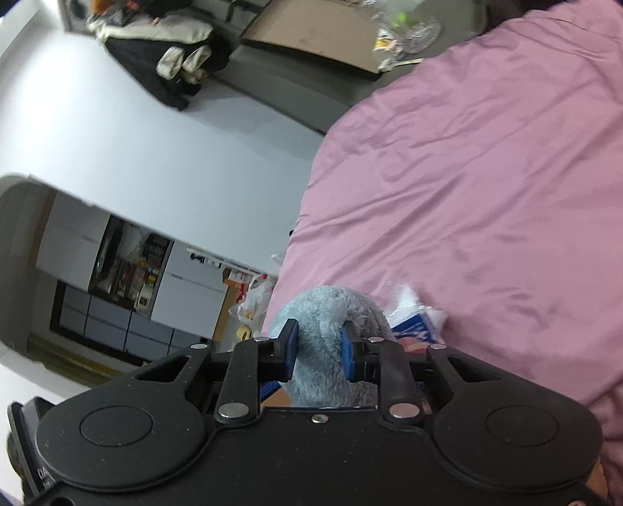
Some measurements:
So how far away from us is the surface at column 95, row 164 in this picture?
A. 110 cm
B. 37 cm
C. 64 cm
D. 21 cm
A
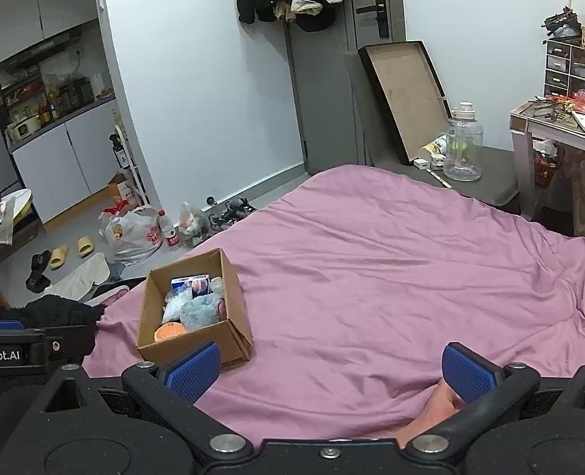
So how far away from us is the surface at column 349, row 264 in this picture?
A. 38 cm
B. 63 cm
B
